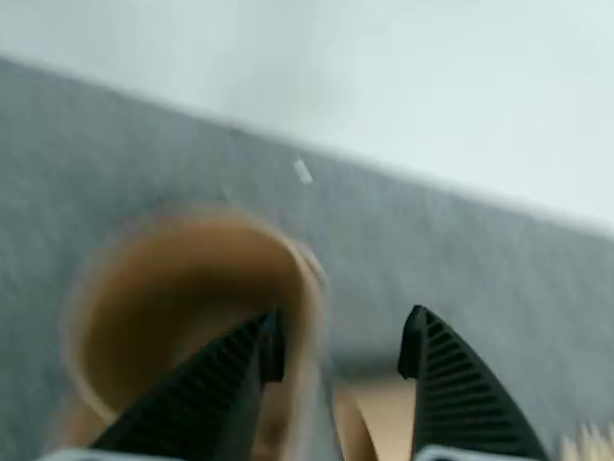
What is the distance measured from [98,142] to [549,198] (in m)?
0.392

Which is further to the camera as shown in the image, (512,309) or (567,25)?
(512,309)

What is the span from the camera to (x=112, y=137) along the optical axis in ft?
1.380

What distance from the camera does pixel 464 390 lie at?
0.093m

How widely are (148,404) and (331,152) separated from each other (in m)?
0.349

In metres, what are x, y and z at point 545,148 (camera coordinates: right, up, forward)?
(0.176, 0.060, 0.338)

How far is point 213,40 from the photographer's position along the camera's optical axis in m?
0.369

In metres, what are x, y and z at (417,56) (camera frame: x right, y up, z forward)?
(0.076, 0.120, 0.316)

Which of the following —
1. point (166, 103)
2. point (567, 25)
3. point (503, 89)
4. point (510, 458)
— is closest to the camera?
point (510, 458)

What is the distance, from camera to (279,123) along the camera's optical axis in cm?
41.6

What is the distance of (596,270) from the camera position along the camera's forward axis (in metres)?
0.353

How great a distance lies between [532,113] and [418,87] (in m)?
0.081

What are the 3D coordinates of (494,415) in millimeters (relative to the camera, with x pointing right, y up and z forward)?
(35, -35, 86)

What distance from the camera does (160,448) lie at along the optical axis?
0.258ft

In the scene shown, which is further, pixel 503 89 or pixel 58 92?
pixel 58 92

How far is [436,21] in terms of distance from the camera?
0.956ft

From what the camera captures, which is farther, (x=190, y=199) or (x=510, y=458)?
(x=190, y=199)

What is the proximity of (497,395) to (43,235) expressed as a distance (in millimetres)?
356

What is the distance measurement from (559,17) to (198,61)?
0.892ft

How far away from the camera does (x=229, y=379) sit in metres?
0.097

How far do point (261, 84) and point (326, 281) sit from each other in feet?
0.575

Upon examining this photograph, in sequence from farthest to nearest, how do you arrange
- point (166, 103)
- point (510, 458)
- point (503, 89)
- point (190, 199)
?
point (166, 103) → point (190, 199) → point (503, 89) → point (510, 458)

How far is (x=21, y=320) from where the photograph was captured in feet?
1.043
